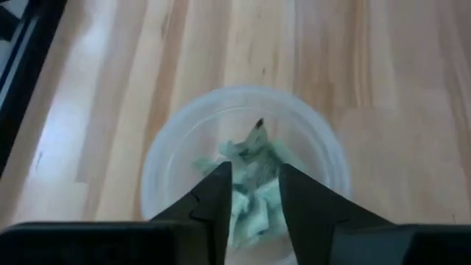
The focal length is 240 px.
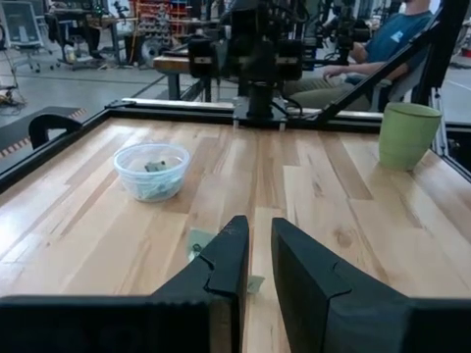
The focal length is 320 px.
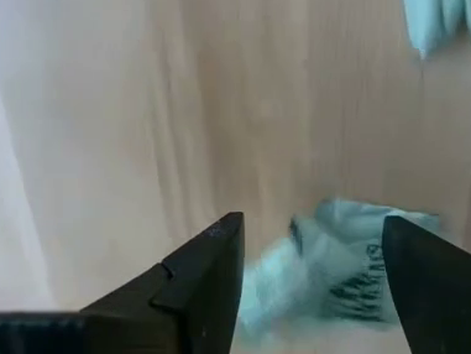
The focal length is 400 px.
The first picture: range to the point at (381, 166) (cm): 16.1
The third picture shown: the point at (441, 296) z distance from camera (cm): 7.2
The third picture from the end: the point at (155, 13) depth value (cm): 23.0
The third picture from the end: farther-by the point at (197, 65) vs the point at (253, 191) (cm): 6.4
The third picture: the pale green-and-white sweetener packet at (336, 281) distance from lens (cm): 10.8
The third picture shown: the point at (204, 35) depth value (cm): 9.9
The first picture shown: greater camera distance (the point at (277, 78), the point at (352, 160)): point at (277, 78)
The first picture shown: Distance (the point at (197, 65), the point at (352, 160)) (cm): 14.4
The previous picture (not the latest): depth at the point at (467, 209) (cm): 45.0
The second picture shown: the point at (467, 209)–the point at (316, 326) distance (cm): 49.7
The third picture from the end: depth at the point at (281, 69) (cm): 19.4
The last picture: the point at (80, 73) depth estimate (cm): 11.1
